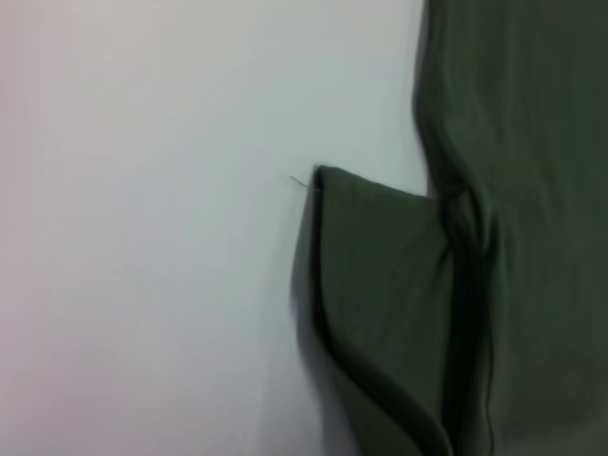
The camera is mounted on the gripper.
(1) From the spot at (x=549, y=254), how far is the spot at (x=89, y=10)?
A) 0.24 m
B) 0.48 m
Solution: A
(2) Range to the spot at (x=87, y=222)?
A) 0.15 m
B) 0.28 m
C) 0.09 m
Solution: A
(3) Tell me the distance from the viewpoint to the spot at (x=187, y=188).
A) 0.28 m
B) 0.18 m
C) 0.11 m
D) 0.45 m
Solution: B
(4) Tell me the distance between the spot at (x=492, y=198) and the spot at (x=87, y=222).
A) 0.06 m
B) 0.28 m
C) 0.10 m
D) 0.17 m
Solution: D
(5) Camera-to-spot at (x=492, y=198) range?
A) 0.11 m
B) 0.16 m
C) 0.26 m
D) 0.40 m
Solution: C
(6) Quick one: how much further out is the spot at (x=469, y=75) than the spot at (x=89, y=10)?
A) 0.07 m
B) 0.11 m
Solution: B
(7) Depth estimate for the spot at (x=549, y=254), please.
A) 0.54 m
B) 0.09 m
C) 0.16 m
D) 0.30 m
Solution: D
(8) how far between the spot at (x=469, y=75) and the spot at (x=570, y=391)
A) 0.31 m
B) 0.16 m
C) 0.61 m
D) 1.20 m
Solution: B
